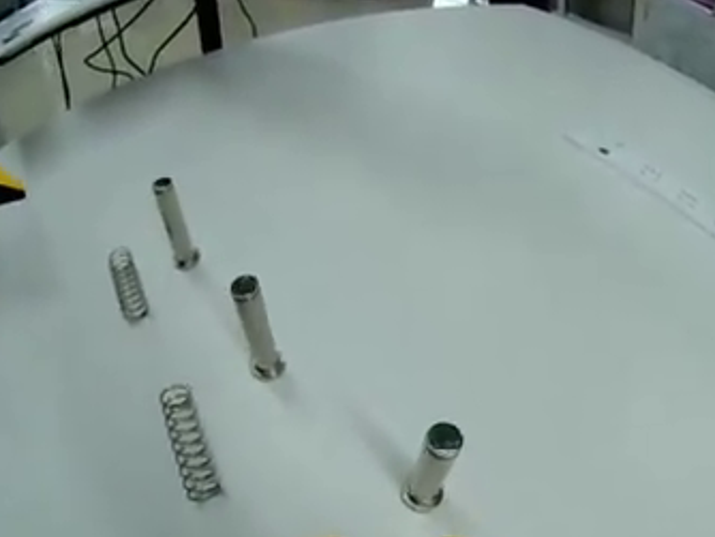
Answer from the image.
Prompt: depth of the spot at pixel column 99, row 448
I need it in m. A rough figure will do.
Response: 0.18 meters

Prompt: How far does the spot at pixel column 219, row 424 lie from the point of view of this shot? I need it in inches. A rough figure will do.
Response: 7 inches

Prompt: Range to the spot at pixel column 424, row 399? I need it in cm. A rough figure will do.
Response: 20 centimeters

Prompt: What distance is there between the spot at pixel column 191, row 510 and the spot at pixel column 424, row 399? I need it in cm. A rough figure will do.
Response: 11 centimeters

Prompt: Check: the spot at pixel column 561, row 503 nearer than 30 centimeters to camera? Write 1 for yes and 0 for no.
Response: 1

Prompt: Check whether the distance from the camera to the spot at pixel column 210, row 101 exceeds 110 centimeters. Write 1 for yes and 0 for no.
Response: 0

